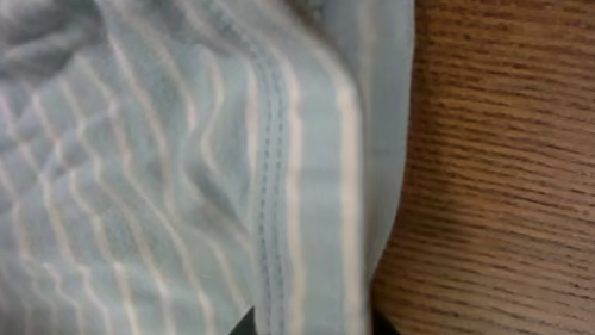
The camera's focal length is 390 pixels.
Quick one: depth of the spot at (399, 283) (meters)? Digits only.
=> 0.09
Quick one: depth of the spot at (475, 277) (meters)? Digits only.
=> 0.08
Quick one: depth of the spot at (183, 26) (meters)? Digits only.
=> 0.08
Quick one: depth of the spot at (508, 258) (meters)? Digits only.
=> 0.08
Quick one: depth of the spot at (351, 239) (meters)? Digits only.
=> 0.07
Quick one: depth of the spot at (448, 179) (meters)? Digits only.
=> 0.08
